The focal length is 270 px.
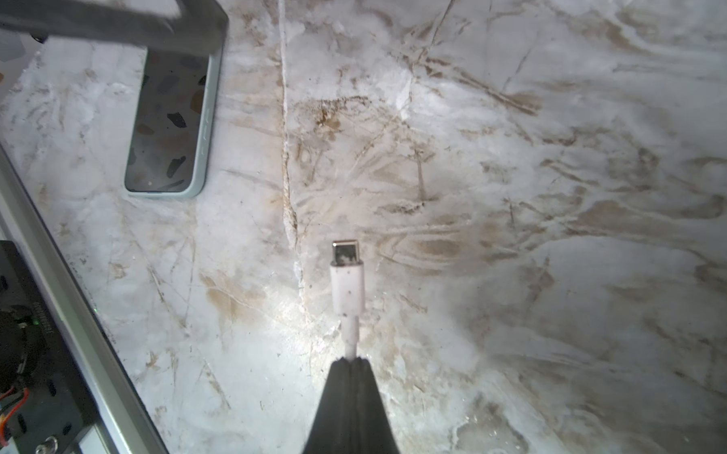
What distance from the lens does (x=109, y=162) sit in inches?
9.46

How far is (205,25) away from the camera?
9.5cm

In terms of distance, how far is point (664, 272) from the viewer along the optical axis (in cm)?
14.8

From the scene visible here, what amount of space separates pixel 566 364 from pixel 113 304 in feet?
1.071

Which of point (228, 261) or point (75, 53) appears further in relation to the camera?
point (75, 53)

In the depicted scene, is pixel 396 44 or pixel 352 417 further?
pixel 396 44

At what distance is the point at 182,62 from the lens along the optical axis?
0.726ft

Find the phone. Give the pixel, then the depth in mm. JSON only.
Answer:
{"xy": [170, 117], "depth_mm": 217}

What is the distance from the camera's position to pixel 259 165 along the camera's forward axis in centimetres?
20.6

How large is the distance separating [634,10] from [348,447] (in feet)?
0.840

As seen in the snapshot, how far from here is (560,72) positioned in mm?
169

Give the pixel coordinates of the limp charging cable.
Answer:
[347,289]

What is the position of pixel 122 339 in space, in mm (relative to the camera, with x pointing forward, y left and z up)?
(214, 197, -85)

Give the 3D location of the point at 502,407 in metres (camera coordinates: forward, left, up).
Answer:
(0.156, -0.076, -0.093)

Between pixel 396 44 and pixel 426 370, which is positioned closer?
pixel 426 370

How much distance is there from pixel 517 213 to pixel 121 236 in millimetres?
308

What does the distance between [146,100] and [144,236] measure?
110 millimetres

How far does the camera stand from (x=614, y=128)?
0.525 ft

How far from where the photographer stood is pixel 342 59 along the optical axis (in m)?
0.200
